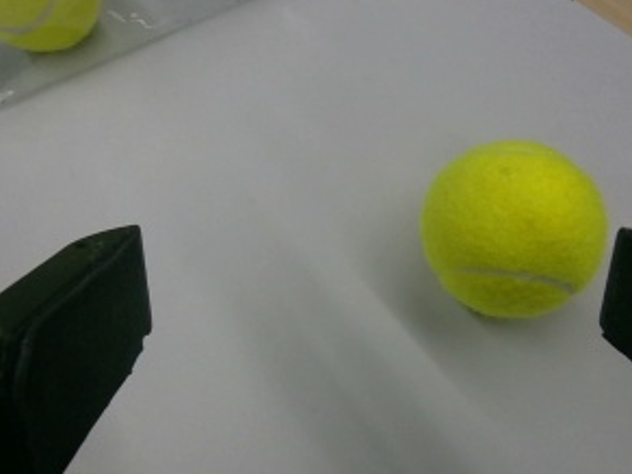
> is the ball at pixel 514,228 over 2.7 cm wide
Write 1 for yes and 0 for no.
1
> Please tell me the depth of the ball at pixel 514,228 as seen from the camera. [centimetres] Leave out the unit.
14.8
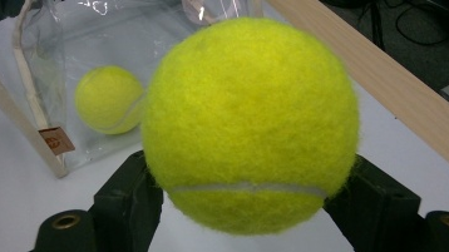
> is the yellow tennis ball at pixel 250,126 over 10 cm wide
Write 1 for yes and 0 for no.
0
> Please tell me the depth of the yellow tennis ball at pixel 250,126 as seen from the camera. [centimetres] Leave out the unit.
5.9
